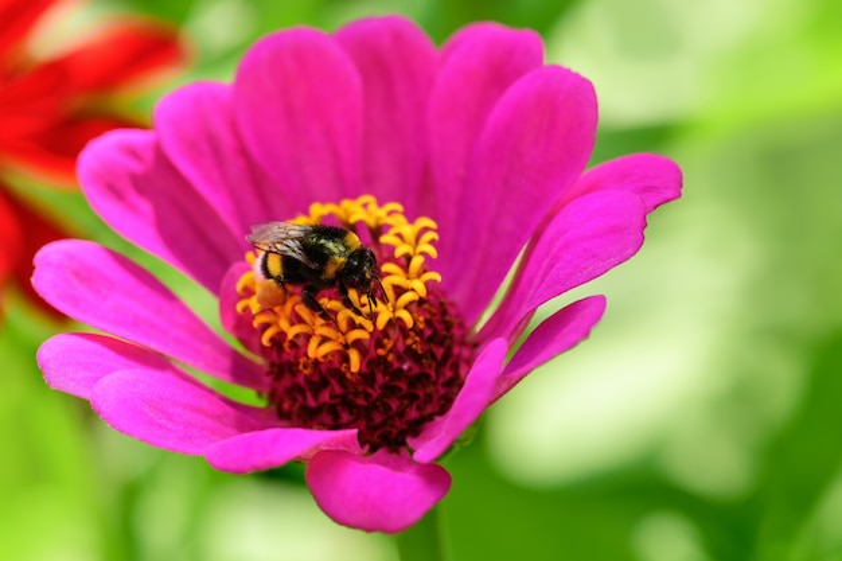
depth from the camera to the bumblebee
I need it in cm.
17.5
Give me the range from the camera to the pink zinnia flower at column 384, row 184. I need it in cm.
19.4
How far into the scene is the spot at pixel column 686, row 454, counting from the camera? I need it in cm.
23.0
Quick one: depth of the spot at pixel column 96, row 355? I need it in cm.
16.3
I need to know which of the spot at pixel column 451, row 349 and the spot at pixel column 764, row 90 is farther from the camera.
spot at pixel column 764, row 90
